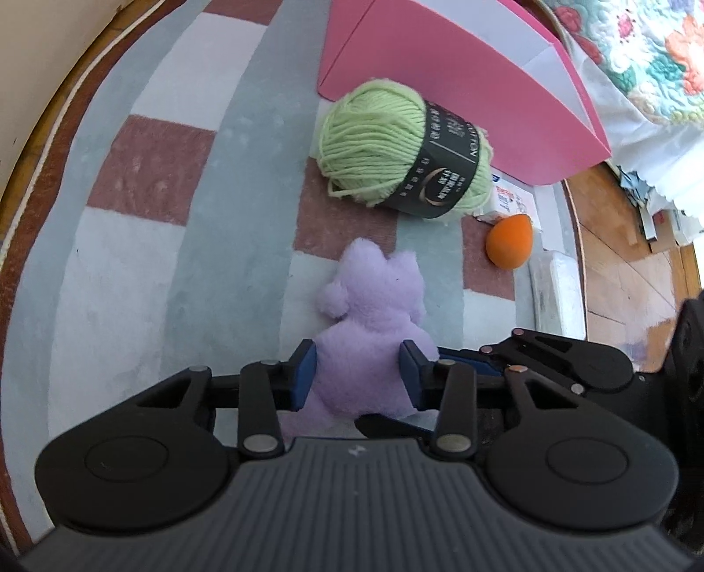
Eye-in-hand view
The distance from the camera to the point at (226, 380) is 9.4 centimeters.
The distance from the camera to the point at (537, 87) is 19.0 centimeters.
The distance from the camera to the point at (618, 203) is 56.4 centimeters.
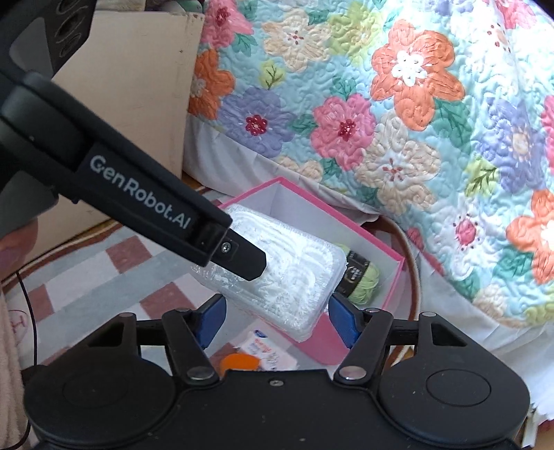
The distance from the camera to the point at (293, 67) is 43.4 centimeters.
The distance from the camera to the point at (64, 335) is 26.6 centimeters.
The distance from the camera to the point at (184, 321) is 8.5 centimeters.
